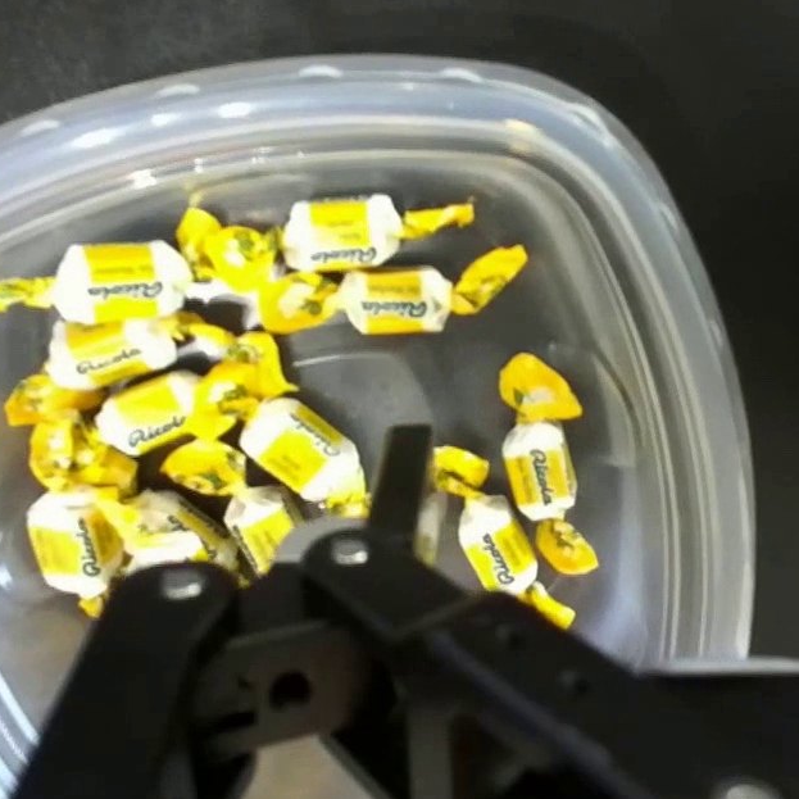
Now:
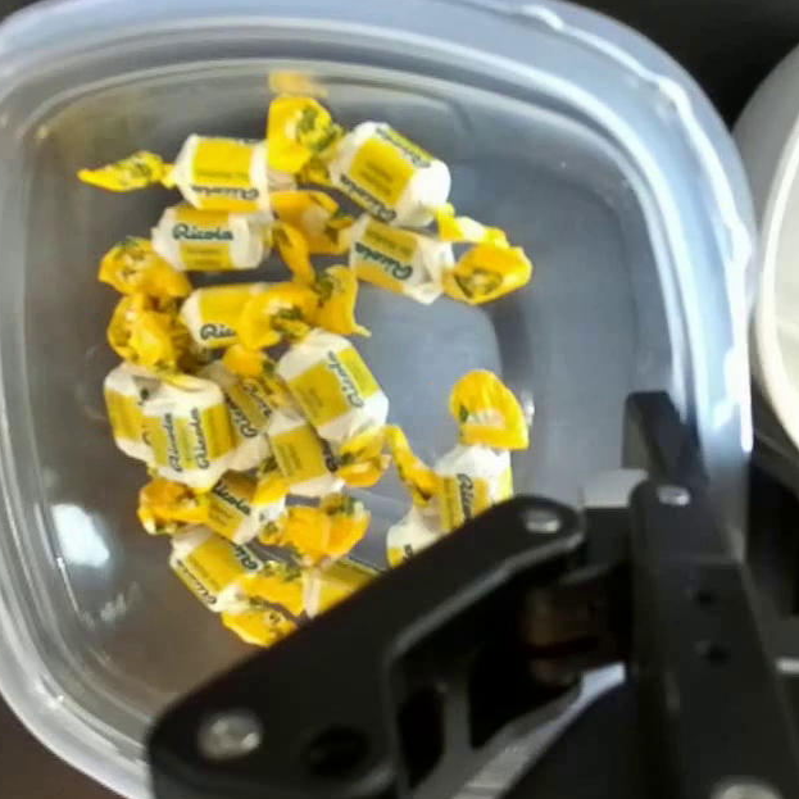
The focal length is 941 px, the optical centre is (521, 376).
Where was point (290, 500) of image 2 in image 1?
hidden
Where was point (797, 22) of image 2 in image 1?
out of view
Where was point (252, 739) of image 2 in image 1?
on the gripper
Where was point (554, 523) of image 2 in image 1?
on the gripper
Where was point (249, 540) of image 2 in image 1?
hidden
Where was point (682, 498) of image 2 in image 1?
on the gripper
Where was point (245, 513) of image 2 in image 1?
hidden
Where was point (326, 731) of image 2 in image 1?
on the gripper
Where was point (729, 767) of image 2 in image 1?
on the gripper
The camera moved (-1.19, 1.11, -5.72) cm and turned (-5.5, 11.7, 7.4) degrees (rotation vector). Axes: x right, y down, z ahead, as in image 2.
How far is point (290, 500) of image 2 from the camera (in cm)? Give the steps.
Same point in image 1: hidden, so can't triangulate
Depth ≈ 20.2 cm
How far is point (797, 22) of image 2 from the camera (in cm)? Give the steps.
Same point in image 1: out of view, so can't triangulate
Depth ≈ 30.0 cm
